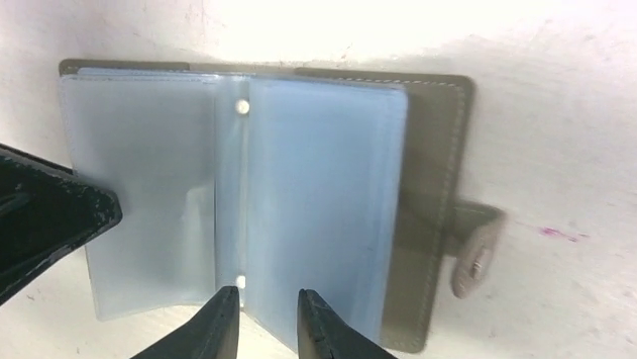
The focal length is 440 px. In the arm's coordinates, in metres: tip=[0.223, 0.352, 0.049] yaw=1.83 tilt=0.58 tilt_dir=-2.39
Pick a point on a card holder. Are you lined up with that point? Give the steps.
Card holder: at (247, 162)
Where the gripper would land: (285, 267)
Error right in the picture ≈ -0.018 m
Error up in the picture ≈ 0.039 m
Picture right, in the arm's axes = (cos(yaw), sin(yaw)) = (cos(1.83), sin(1.83)) = (-0.256, 0.967)
Picture up, in the arm's axes = (-sin(yaw), cos(yaw)) = (-0.967, -0.256)
Move = error right · picture right + error up · picture up = -0.018 · (-0.256, 0.967) + 0.039 · (-0.967, -0.256) = (-0.033, -0.027) m
Goal = tip + move = (0.223, 0.352) + (-0.033, -0.027) = (0.190, 0.325) m
Distance to move = √((-0.033)² + (-0.027)²) = 0.043 m
Lined up (within 0.02 m)? 0.043 ≥ 0.02, so no
